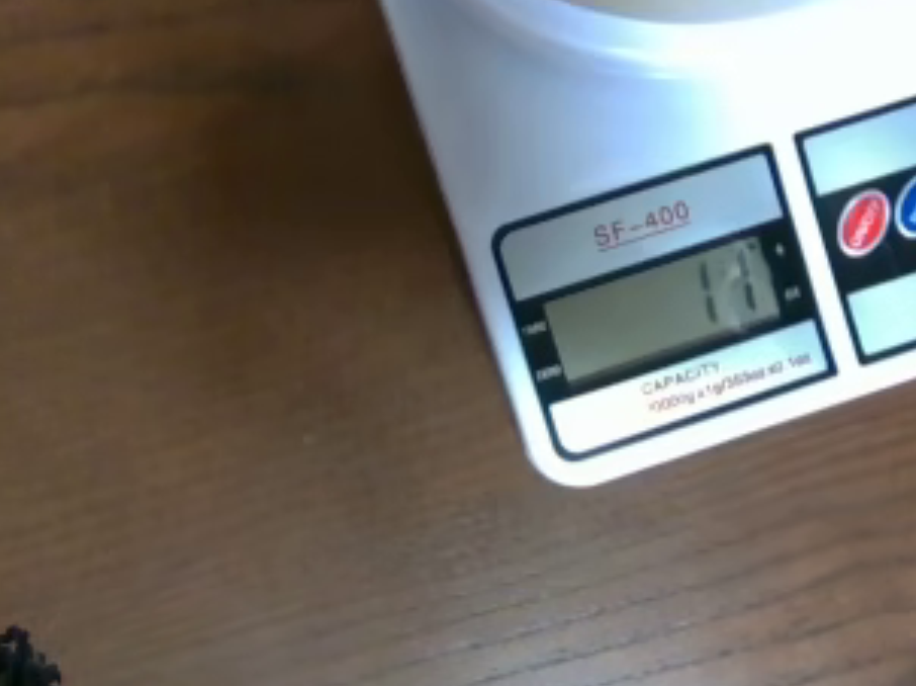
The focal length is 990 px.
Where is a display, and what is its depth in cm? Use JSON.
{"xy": [696, 298], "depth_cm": 22.3}
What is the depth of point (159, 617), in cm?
23.1
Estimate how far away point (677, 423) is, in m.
0.224
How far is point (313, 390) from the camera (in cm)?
23.6
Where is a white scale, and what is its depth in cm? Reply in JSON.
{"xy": [784, 204], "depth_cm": 22.4}
